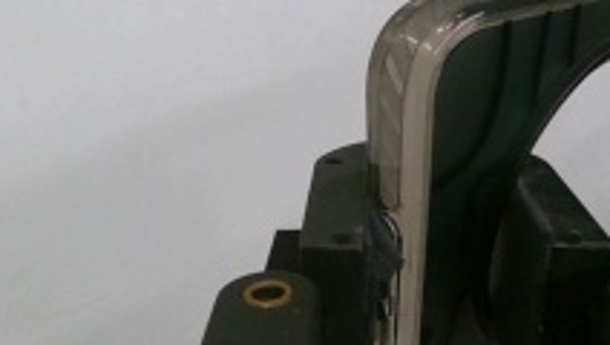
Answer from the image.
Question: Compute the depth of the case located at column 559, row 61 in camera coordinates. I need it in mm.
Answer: 78 millimetres.

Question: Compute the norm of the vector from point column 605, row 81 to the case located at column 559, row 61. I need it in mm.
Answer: 368 millimetres.

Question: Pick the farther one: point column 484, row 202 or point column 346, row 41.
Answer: Point column 346, row 41.

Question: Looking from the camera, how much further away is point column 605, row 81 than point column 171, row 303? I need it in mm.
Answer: 151 millimetres.

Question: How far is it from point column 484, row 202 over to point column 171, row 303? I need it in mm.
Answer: 192 millimetres.

